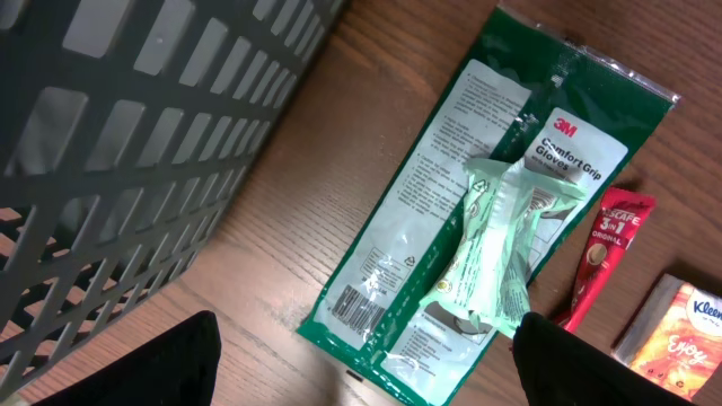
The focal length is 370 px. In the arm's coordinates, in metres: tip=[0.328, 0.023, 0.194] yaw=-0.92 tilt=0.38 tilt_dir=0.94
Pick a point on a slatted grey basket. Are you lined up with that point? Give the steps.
Slatted grey basket: pixel (149, 82)
Where the gripper would land: (389, 225)
Offset right in the picture ≈ -0.069 m
Offset up in the picture ≈ 0.069 m
Picture right, in the arm's axes = (cos(yaw), sin(yaw)) = (cos(-0.92), sin(-0.92)) = (0.606, -0.796)
Picture up, in the arm's axes = (-sin(yaw), cos(yaw)) = (0.796, 0.606)
Move = offset right * picture right + offset up * picture up = -0.069 * (0.606, -0.796) + 0.069 * (0.796, 0.606) = (0.013, 0.097) m
Target = tip + move = (0.328, 0.023) + (0.013, 0.097) = (0.341, 0.120) m
Distance to move = sqrt(0.013^2 + 0.097^2) = 0.098 m
Lined up (within 0.02 m)? 0.098 >= 0.02, so no
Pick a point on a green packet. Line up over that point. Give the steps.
Green packet: pixel (543, 102)
Where the gripper would land: (389, 225)
Offset right in the picture ≈ 0.109 m
Offset up in the picture ≈ 0.092 m
Picture right, in the arm's axes = (cos(yaw), sin(yaw)) = (cos(-0.92), sin(-0.92)) = (0.606, -0.796)
Picture up, in the arm's axes = (-sin(yaw), cos(yaw)) = (0.796, 0.606)
Move = offset right * picture right + offset up * picture up = 0.109 * (0.606, -0.796) + 0.092 * (0.796, 0.606) = (0.139, -0.031) m
Target = tip + move = (0.328, 0.023) + (0.139, -0.031) = (0.467, -0.008) m
Distance to move = sqrt(0.139^2 + (-0.031)^2) = 0.142 m
Lined up before the move (within 0.02 m)? 0.142 >= 0.02, so no
